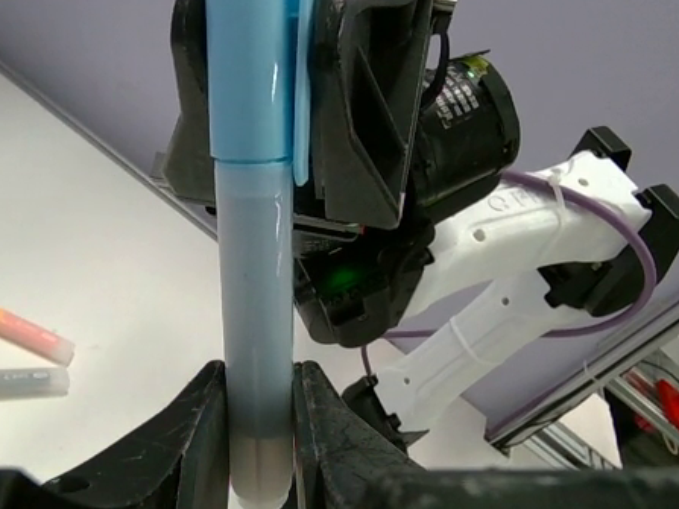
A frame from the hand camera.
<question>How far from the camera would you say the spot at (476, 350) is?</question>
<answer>Close to 519 millimetres.</answer>
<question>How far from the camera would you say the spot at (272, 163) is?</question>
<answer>Close to 108 millimetres.</answer>
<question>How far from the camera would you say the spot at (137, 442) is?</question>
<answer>Close to 87 millimetres.</answer>
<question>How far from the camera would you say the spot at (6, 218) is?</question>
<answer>Close to 636 millimetres.</answer>
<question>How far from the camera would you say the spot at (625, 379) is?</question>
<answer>Close to 1454 millimetres.</answer>
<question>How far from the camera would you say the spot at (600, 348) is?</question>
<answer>Close to 839 millimetres.</answer>
